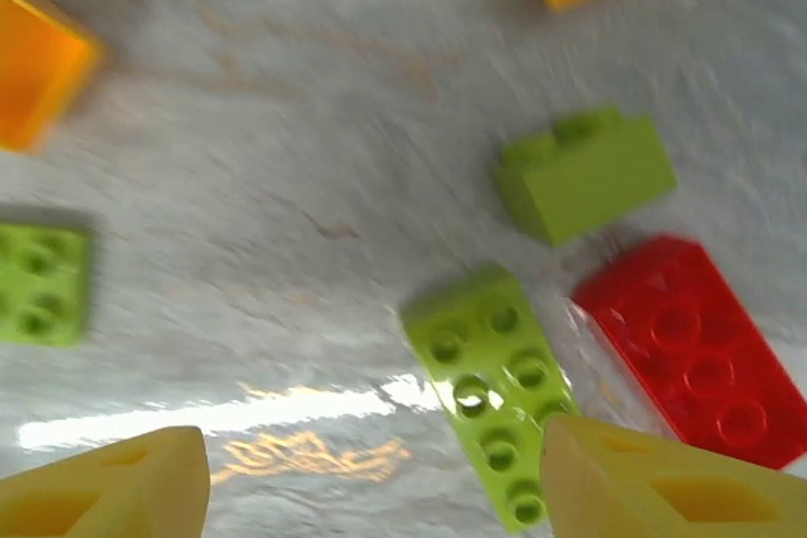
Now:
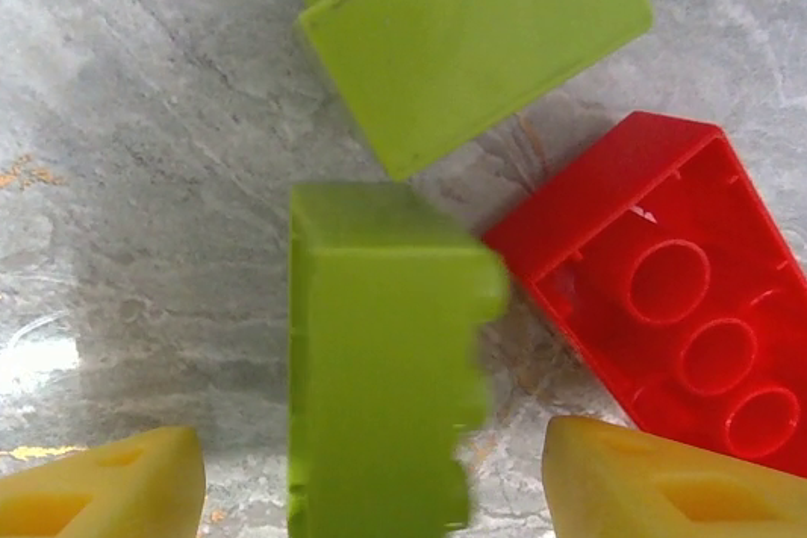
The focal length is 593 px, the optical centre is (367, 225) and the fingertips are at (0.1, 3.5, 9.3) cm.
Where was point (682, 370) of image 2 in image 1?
[687, 382]
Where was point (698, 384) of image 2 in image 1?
[698, 392]
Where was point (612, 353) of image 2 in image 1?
[646, 368]
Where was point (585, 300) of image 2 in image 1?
[629, 333]
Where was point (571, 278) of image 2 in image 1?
[622, 318]
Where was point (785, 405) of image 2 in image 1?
[756, 414]
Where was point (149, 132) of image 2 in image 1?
[409, 215]
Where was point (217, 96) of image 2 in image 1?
[447, 200]
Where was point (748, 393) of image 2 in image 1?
[731, 402]
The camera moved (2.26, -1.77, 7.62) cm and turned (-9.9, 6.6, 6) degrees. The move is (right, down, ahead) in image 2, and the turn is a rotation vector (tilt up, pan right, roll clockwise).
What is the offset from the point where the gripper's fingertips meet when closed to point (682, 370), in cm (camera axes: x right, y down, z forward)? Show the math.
Same point in image 1: (687, 382)
Lens distortion: small
With the camera's turn undone = (687, 382) rotated by (9.9, -6.6, -6) degrees = (605, 243)
Shift in y = 243 - 370 = -127 px
Pixels from centre = 243 - 225 = 18 px
Depth = (focal length * move down - pixels from centre * move ahead) / shift = (593 * (-1.77) - 18 * 7.62) / (-127) = (-1049.61 - 137.16) / (-127) = -1186.77 / (-127) = 9.3 cm
Right of the camera = (x - centre x) * depth / focal length = (682 - 367) * 9.3 / 593 = 4.9 cm
Down from the camera = (y - centre y) * depth / focal length = (370 - 225) * 9.3 / 593 = 2.3 cm
From the fingertips = (right, down, depth) - fingertips = (4.9, 2.3, 9.3) - (0.1, 3.5, 9.3) = (4.8, -1.2, 0.0) cm
Between the fingers? maybe
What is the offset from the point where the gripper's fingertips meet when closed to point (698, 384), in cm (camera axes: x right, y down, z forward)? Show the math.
Same point in image 1: (698, 392)
Lens distortion: small
With the camera's turn undone = (698, 392) rotated by (9.9, -6.6, -6) degrees = (615, 251)
Shift in y = 251 - 384 = -133 px
Pixels from centre = 251 - 225 = 26 px
Depth = (focal length * move down - pixels from centre * move ahead) / shift = (593 * (-1.77) - 26 * 7.62) / (-133) = (-1049.61 - 198.12) / (-133) = -1247.73 / (-133) = 9.4 cm
Right of the camera = (x - centre x) * depth / focal length = (698 - 367) * 9.4 / 593 = 5.2 cm
Down from the camera = (y - centre y) * depth / focal length = (384 - 225) * 9.4 / 593 = 2.5 cm
From the fingertips = (right, down, depth) - fingertips = (5.2, 2.5, 9.4) - (0.1, 3.5, 9.3) = (5.1, -1.0, 0.1) cm
Between the fingers? no
